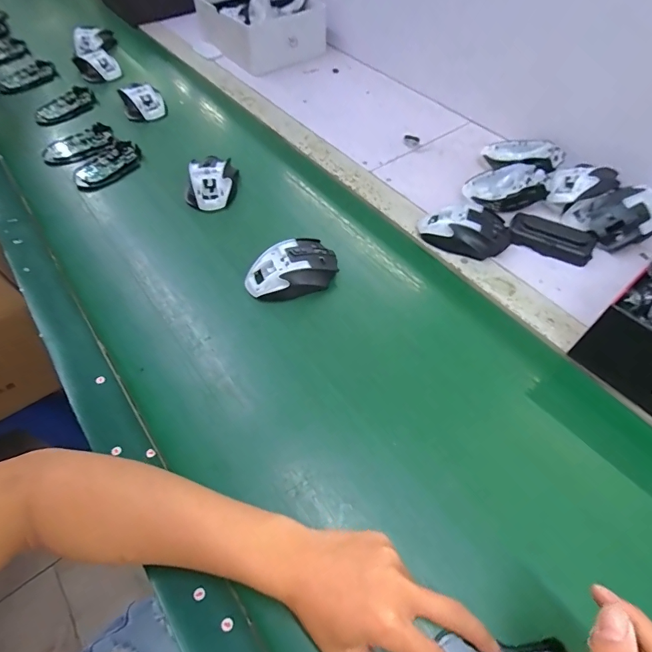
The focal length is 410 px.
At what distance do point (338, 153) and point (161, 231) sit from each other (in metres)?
0.311

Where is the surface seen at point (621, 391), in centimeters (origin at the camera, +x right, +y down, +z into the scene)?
(30.0, 6.6, 41.4)

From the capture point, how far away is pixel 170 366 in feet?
1.483

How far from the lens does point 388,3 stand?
89.5 cm

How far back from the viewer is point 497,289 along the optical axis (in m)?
0.509

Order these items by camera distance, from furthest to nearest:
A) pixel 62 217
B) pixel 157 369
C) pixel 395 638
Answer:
pixel 62 217, pixel 157 369, pixel 395 638

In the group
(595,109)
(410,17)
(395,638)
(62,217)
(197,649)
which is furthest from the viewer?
(595,109)

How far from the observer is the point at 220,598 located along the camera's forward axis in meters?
0.326

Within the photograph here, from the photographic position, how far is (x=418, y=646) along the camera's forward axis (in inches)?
10.42

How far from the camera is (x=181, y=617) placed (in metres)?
0.319

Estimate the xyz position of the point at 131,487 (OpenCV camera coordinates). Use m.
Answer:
(-0.156, 0.129, 0.327)

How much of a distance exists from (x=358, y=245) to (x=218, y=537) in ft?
1.251

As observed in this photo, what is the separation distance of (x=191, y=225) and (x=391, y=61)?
0.699 meters

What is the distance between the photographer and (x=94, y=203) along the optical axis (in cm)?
62.1

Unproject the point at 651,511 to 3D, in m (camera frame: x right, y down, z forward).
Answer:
(0.373, 0.213, 0.468)

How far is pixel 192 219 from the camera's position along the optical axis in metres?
0.589

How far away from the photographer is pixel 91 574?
3.238 ft

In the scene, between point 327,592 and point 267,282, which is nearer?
point 327,592

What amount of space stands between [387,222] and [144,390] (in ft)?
1.272

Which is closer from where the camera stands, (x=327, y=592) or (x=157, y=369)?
(x=327, y=592)

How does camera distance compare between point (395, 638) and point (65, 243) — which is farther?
point (65, 243)

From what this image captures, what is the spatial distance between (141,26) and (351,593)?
119.8cm

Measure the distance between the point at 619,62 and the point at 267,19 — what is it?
831mm
